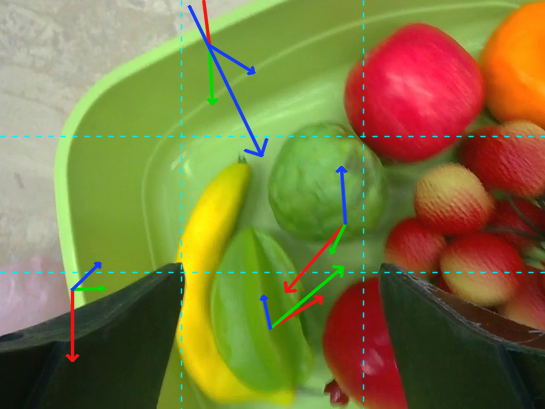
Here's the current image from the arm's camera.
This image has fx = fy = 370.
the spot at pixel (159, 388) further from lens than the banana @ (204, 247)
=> No.
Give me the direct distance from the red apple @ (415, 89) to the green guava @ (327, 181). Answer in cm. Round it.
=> Around 7 centimeters.
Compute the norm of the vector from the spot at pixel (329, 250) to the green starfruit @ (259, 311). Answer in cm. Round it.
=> Around 7 centimeters.
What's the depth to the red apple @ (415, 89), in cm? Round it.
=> Around 19 centimeters.
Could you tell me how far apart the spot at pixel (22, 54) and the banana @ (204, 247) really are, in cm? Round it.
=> Around 24 centimeters.
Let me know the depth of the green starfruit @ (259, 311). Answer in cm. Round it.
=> Around 21 centimeters.
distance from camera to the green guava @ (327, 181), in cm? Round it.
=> Around 19 centimeters.
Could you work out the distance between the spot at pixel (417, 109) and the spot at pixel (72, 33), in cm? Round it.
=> Around 29 centimeters.
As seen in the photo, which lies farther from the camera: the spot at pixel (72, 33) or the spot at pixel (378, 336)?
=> The spot at pixel (72, 33).
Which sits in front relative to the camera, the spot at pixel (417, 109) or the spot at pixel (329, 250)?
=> The spot at pixel (417, 109).
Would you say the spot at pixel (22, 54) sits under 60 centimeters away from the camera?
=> Yes.
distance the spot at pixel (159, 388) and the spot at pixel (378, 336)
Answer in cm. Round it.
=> Around 11 centimeters.
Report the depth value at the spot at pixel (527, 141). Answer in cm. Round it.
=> Around 18 centimeters.
